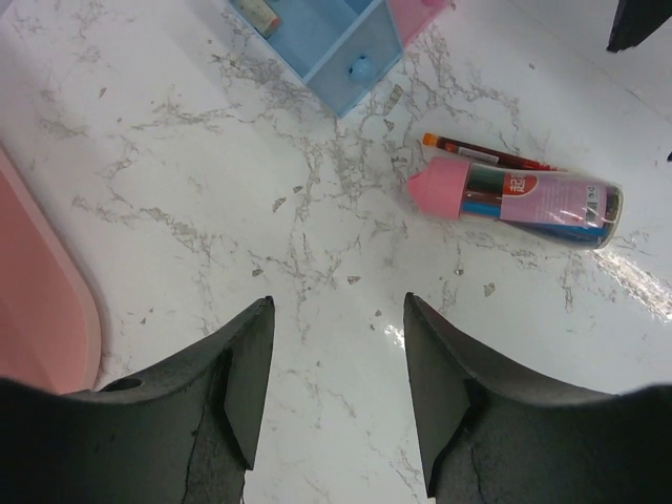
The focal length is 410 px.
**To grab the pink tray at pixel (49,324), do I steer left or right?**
Left

